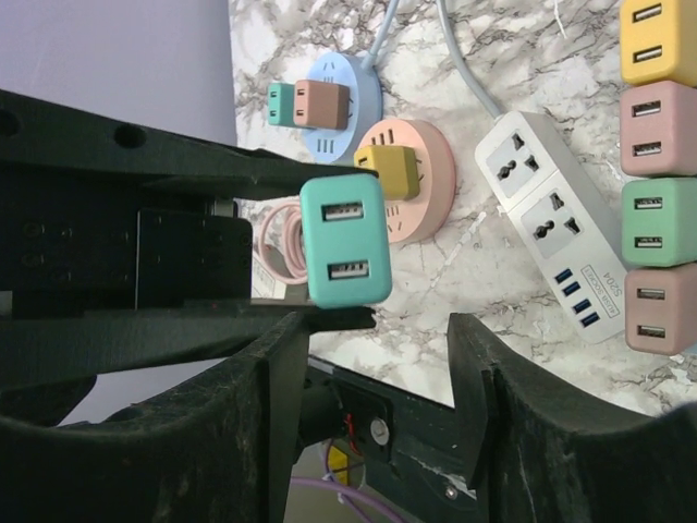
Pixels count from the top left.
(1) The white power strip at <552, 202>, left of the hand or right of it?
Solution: right
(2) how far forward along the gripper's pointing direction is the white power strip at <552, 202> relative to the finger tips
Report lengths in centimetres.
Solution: 14.0
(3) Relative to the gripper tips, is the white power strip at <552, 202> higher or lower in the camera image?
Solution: Higher.
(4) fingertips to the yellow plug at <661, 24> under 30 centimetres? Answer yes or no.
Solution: Yes.
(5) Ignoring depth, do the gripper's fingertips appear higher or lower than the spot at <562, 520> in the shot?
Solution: Higher.
